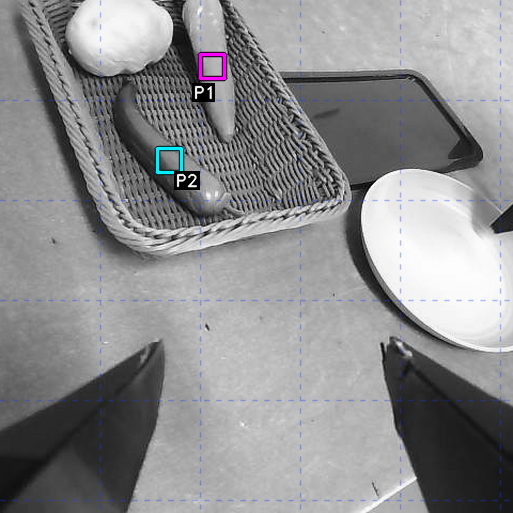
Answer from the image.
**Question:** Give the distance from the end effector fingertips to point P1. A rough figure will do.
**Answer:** about 36 cm

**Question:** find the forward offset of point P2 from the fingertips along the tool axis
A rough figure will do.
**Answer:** about 25 cm

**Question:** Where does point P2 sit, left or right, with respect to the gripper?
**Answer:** left

